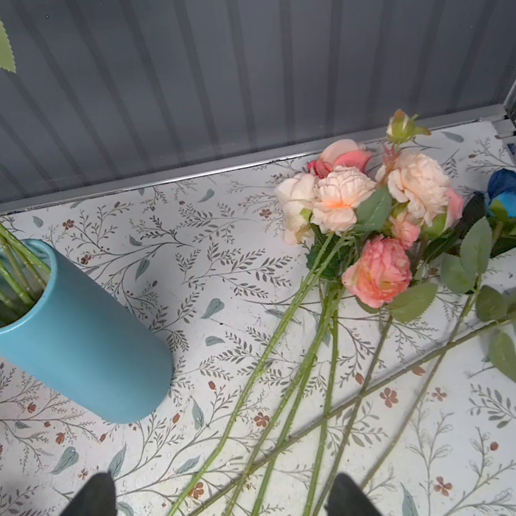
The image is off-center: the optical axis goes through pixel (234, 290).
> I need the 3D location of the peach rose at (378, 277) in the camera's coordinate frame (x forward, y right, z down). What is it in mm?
371, 155, -6
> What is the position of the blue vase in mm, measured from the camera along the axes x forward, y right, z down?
269, -104, 39
